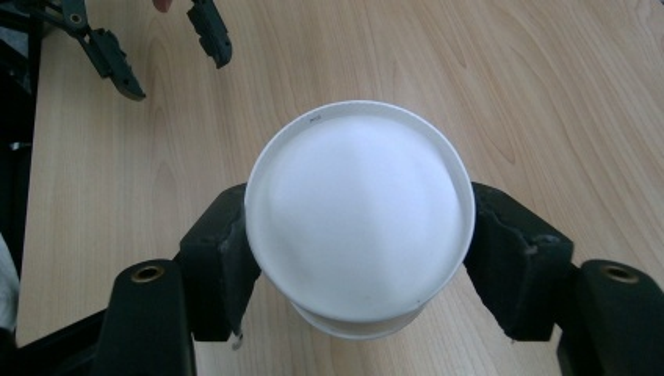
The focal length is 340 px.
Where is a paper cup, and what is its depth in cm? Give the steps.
Pixel: (360, 202)
Edges: (282, 290), (439, 133)
Span in pixels = √((439 − 282)² + (290 − 133)²) = 222 px
True span ≈ 5.3 cm
Depth = focal length × true span / span in pixels = 340 × 5.3 / 222 = 8.1 cm
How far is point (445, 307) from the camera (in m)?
0.239
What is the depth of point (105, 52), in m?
0.184
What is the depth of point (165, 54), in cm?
34.3
